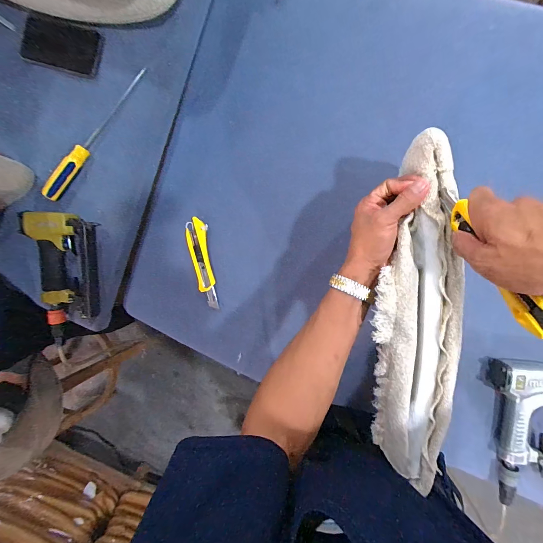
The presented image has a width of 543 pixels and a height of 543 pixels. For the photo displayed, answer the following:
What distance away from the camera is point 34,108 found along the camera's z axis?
0.505 m

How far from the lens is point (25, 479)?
133.4 cm

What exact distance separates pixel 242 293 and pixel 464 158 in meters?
0.461

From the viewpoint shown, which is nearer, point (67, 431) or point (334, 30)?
point (334, 30)

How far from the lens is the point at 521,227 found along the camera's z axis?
226 millimetres

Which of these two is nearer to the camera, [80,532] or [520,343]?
[520,343]

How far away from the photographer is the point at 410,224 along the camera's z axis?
33.8 centimetres

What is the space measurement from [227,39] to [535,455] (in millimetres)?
889

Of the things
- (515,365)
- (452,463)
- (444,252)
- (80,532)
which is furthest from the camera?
(80,532)

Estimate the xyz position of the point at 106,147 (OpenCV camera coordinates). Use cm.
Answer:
(-29.5, -22.2, 52.3)

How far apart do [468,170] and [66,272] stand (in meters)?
0.758

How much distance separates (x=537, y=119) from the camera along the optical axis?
1.556 ft

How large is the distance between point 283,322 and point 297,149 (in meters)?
0.319

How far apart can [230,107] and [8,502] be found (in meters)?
1.846

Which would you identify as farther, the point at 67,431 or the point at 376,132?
the point at 67,431

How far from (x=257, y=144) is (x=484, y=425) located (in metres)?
0.655

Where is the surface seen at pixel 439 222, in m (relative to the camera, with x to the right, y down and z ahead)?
(0.179, -0.052, 0.311)

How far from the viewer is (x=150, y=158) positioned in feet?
1.776

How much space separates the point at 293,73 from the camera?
0.519m

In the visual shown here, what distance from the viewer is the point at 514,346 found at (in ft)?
1.630

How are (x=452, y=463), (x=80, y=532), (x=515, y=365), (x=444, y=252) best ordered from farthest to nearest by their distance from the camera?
(x=80, y=532) > (x=452, y=463) > (x=515, y=365) > (x=444, y=252)

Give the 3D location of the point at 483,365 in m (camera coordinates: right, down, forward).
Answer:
(0.371, 0.165, 0.510)

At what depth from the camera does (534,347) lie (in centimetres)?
49.1
